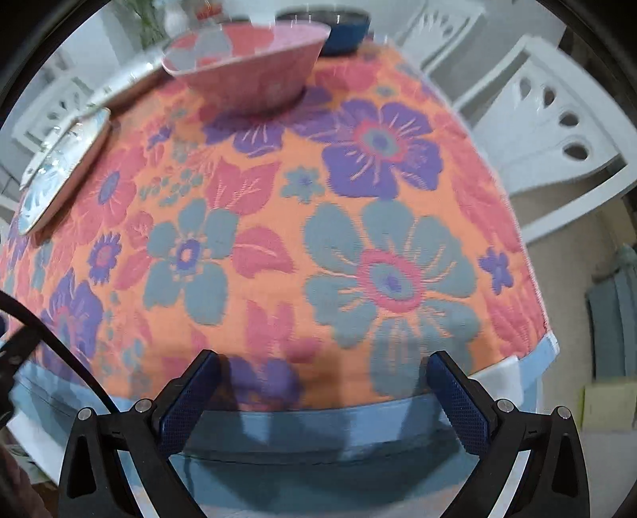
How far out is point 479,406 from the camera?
6.4 cm

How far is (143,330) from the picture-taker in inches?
5.01

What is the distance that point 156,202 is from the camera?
15.4cm

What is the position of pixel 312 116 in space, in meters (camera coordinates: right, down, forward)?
(-0.007, -0.144, 0.176)

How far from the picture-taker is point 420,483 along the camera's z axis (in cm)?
10.2

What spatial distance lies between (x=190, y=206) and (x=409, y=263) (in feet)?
0.503

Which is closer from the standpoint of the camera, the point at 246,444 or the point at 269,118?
the point at 246,444

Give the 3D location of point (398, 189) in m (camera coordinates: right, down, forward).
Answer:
(0.054, -0.065, 0.155)

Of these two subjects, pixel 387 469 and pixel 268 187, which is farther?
pixel 268 187

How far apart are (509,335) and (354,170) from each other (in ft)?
0.519

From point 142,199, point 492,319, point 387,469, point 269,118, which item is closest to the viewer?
point 387,469

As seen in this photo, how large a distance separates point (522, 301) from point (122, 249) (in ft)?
1.000

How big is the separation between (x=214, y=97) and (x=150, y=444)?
0.735 feet

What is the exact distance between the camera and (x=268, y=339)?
0.128 meters

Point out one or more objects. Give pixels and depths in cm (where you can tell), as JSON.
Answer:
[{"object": "table", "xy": [517, 368], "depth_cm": 12.2}, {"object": "orange floral cloth", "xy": [278, 222], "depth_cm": 14.7}, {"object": "pink bowl", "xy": [247, 64]}, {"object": "dark blue bowl", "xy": [339, 29]}]

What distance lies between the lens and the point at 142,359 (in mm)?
122

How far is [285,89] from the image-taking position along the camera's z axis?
148mm

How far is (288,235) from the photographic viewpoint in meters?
0.144
